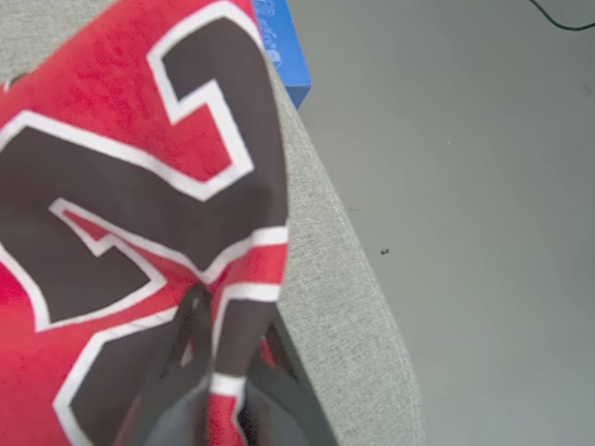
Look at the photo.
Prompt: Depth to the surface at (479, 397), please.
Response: 27.1 in.

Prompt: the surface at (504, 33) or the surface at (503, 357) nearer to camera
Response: The surface at (503, 357).

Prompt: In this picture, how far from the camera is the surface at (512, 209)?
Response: 32.3 in.

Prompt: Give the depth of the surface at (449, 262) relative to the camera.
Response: 29.4 in.

